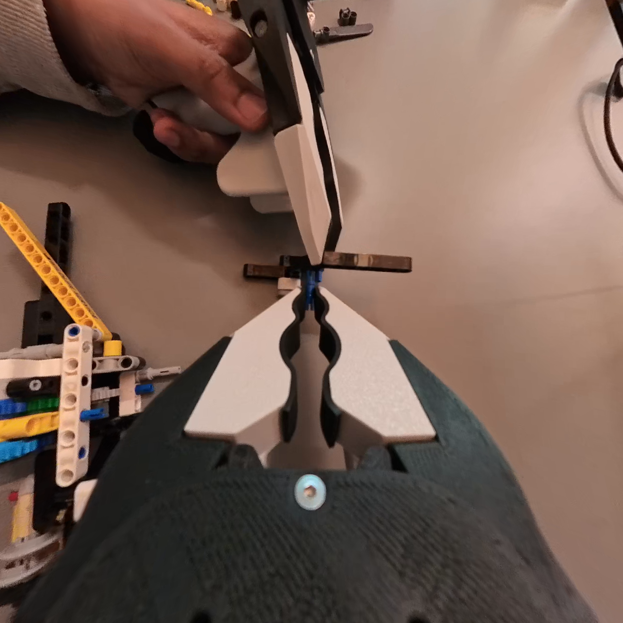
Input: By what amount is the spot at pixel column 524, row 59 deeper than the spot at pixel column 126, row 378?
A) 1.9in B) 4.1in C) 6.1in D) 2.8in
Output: B)
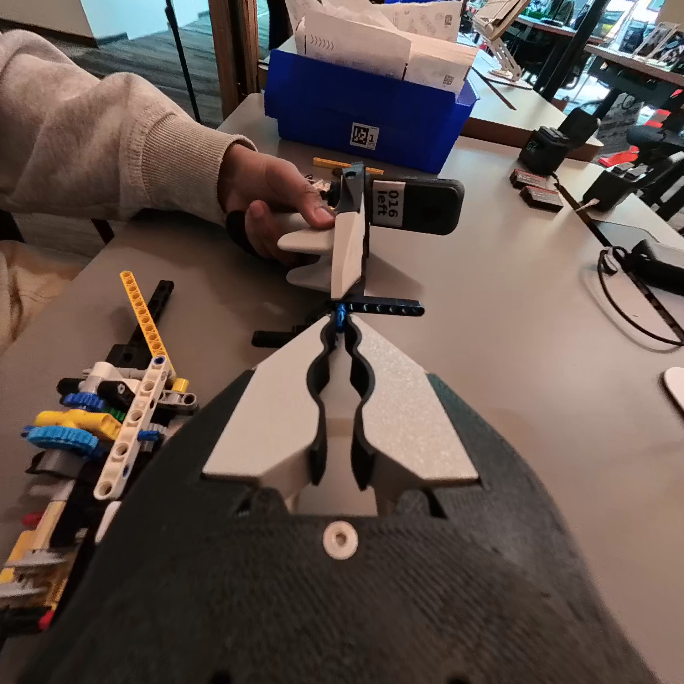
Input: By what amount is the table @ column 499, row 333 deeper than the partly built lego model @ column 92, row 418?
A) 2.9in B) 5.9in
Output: B)
